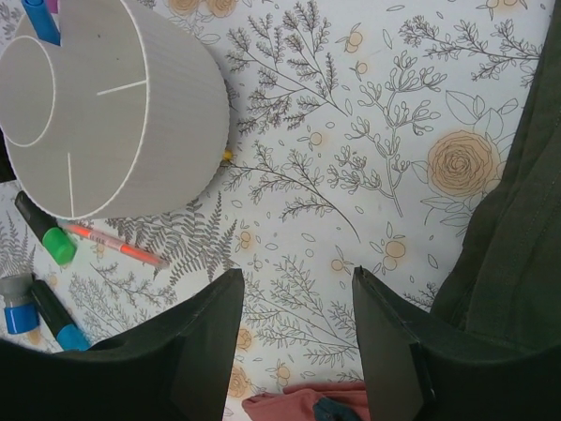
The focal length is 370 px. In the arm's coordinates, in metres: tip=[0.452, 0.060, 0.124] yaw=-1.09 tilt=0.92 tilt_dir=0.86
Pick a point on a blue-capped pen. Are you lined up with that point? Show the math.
Blue-capped pen: pixel (49, 30)
Where the gripper would land if lowered vertically: (370, 252)
Error right in the image ≈ -0.180 m
Error up in the image ≈ 0.141 m
Image right, in the arm's axes = (cos(yaw), sin(yaw)) = (cos(-1.09), sin(-1.09)) = (0.462, -0.887)
Image up, in the arm's axes = (-sin(yaw), cos(yaw)) = (0.887, 0.462)
Move = error right × image right + error up × image up = -0.180 × (0.462, -0.887) + 0.141 × (0.887, 0.462) = (0.042, 0.225) m
New position = tip + move = (0.452, 0.060) + (0.042, 0.225) = (0.494, 0.285) m
Length of the move = √(0.042² + 0.225²) = 0.229 m
Lined up (within 0.02 m)? 0.229 ≥ 0.02, so no
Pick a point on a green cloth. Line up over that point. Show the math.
Green cloth: pixel (522, 286)
Where the gripper would land if lowered vertically: (370, 252)
Error right in the image ≈ 0.087 m
Error up in the image ≈ -0.010 m
Image right, in the arm's axes = (cos(yaw), sin(yaw)) = (cos(-1.09), sin(-1.09)) = (0.462, -0.887)
Image up, in the arm's axes = (-sin(yaw), cos(yaw)) = (0.887, 0.462)
Move = error right × image right + error up × image up = 0.087 × (0.462, -0.887) + (-0.010) × (0.887, 0.462) = (0.031, -0.082) m
New position = tip + move = (0.452, 0.060) + (0.031, -0.082) = (0.483, -0.022) m
Length of the move = √(0.031² + (-0.082)²) = 0.088 m
Lined up already (within 0.02 m)? 0.088 ≥ 0.02, so no
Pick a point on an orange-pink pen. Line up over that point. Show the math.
Orange-pink pen: pixel (92, 234)
Where the gripper would land if lowered vertically: (370, 252)
Error right in the image ≈ -0.279 m
Error up in the image ≈ 0.005 m
Image right, in the arm's axes = (cos(yaw), sin(yaw)) = (cos(-1.09), sin(-1.09)) = (0.462, -0.887)
Image up, in the arm's axes = (-sin(yaw), cos(yaw)) = (0.887, 0.462)
Move = error right × image right + error up × image up = -0.279 × (0.462, -0.887) + 0.005 × (0.887, 0.462) = (-0.124, 0.250) m
New position = tip + move = (0.452, 0.060) + (-0.124, 0.250) = (0.328, 0.310) m
Length of the move = √((-0.124)² + 0.250²) = 0.279 m
Lined up already (within 0.02 m)? 0.279 ≥ 0.02, so no
